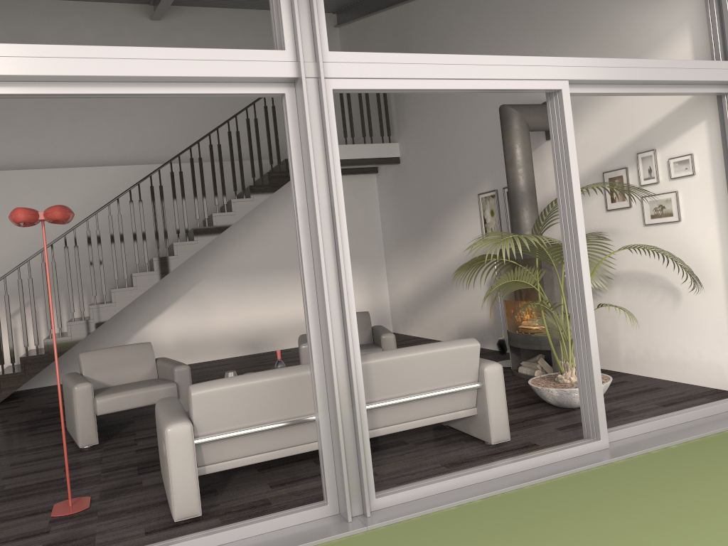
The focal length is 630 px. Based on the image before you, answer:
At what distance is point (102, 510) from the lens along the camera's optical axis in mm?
3651

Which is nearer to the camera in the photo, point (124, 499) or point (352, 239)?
point (124, 499)

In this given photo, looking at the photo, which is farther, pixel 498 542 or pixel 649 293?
pixel 649 293

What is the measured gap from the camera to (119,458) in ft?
15.4

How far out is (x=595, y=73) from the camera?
3.83 metres

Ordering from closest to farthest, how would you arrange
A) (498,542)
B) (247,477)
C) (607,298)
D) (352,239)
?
(498,542)
(247,477)
(607,298)
(352,239)

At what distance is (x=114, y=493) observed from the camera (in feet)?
12.8

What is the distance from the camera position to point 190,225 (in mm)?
9468

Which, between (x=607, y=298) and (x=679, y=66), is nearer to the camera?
(x=679, y=66)

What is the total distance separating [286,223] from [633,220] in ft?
18.9

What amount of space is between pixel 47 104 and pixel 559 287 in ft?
27.0

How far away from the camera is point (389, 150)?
963 centimetres

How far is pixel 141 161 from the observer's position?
33.5 feet

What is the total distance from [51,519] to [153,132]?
7729mm

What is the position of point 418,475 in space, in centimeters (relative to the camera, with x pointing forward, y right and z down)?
(367, 32, 132)

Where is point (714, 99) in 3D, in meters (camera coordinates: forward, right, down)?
(4.66, 2.59, -1.10)

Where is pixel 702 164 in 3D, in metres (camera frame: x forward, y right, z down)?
(4.80, 2.58, -0.64)

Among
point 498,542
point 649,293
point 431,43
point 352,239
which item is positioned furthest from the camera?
point 352,239

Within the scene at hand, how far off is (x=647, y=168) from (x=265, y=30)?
25.5ft

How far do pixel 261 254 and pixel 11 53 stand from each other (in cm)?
723

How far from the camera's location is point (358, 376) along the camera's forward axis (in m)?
3.18

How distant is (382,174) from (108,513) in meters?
7.51

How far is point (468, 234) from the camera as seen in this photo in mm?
8036
